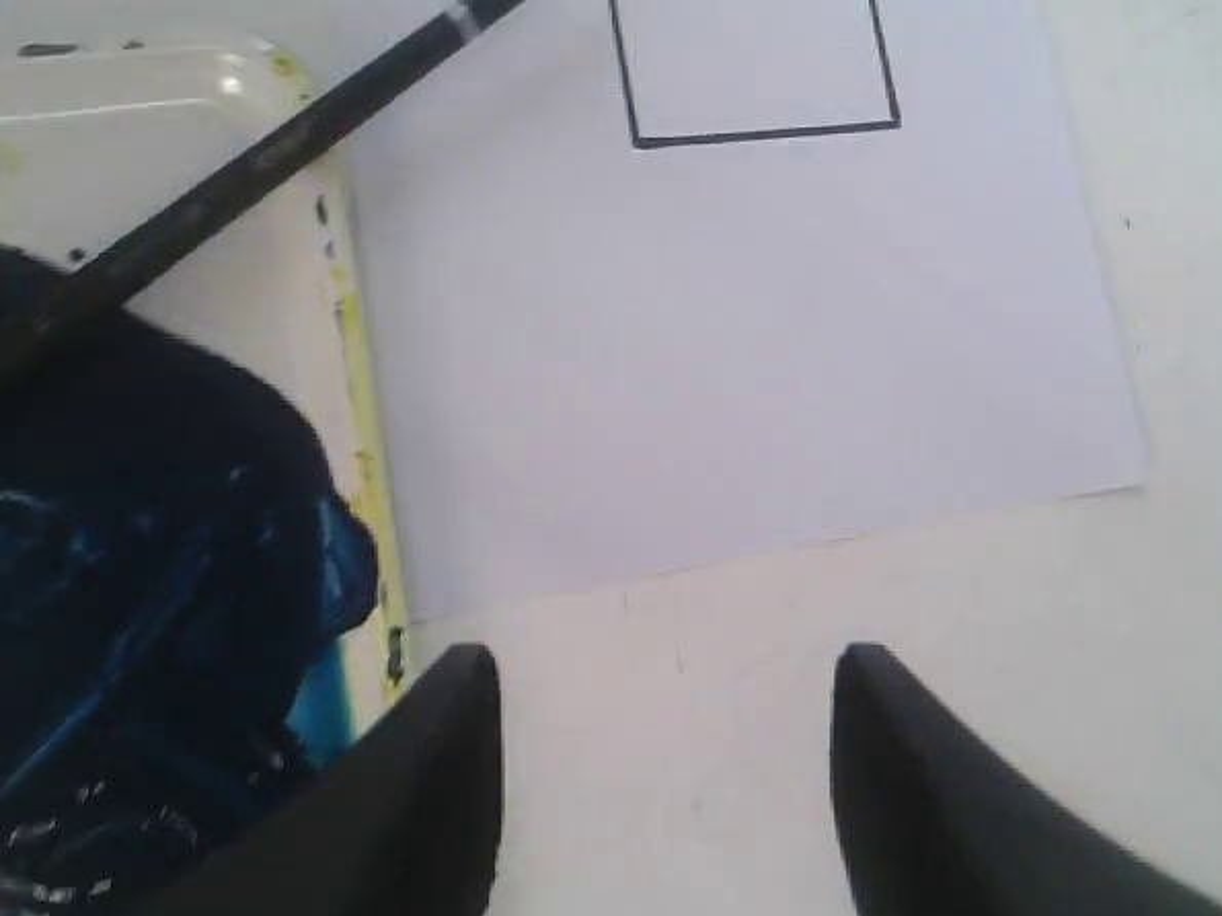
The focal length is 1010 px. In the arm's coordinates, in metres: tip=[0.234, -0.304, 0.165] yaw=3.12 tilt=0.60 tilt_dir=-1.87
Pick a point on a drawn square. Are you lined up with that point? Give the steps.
Drawn square: pixel (713, 70)
Spot straight below the gripper: (554, 690)
Offset right in the image ≈ 0.042 m
Offset up in the image ≈ 0.180 m
Image right, in the arm's axes = (cos(yaw), sin(yaw)) = (cos(3.12), sin(3.12)) = (-1.000, 0.022)
Image up, in the arm's axes = (-sin(yaw), cos(yaw)) = (-0.022, -1.000)
Move = offset right × image right + offset up × image up = 0.042 × (-1.000, 0.022) + 0.180 × (-0.022, -1.000) = (-0.046, -0.179) m
New position = tip + move = (0.234, -0.304) + (-0.046, -0.179) = (0.188, -0.483) m
Length of the move = √((-0.046)² + (-0.179)²) = 0.185 m
Lined up (within 0.02 m)? 0.185 ≥ 0.02, so no
